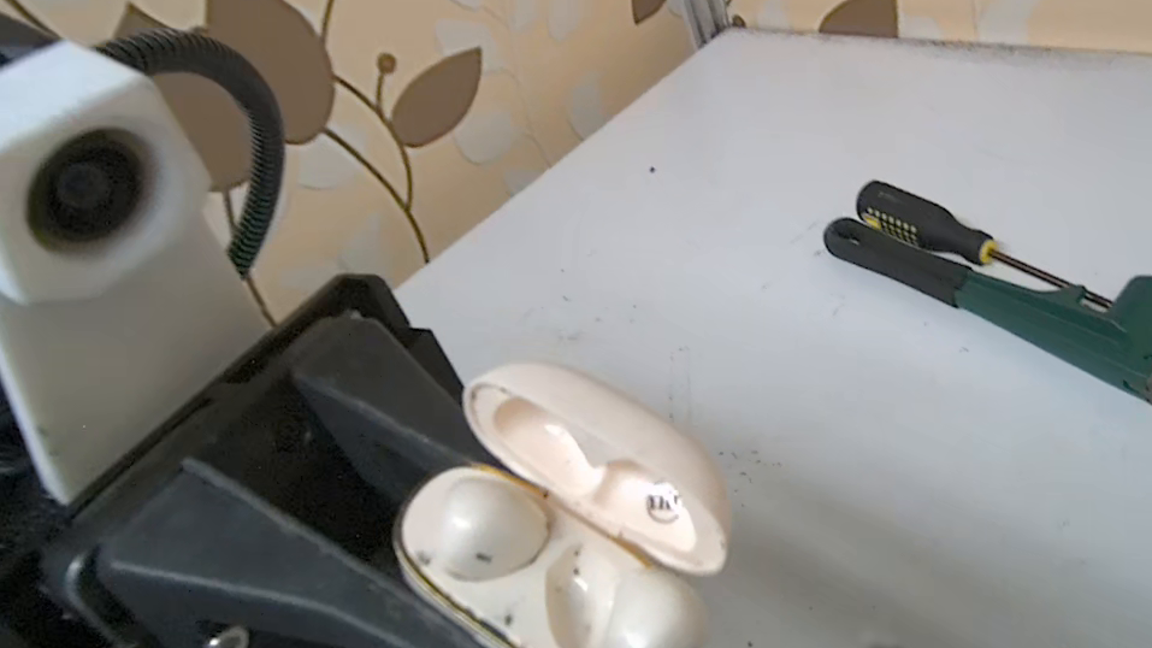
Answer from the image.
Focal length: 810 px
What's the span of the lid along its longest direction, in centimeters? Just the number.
5.3
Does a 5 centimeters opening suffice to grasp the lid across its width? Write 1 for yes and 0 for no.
1
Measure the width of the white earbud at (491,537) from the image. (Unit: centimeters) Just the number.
1.8
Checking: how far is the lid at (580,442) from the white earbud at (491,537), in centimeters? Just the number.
2.1
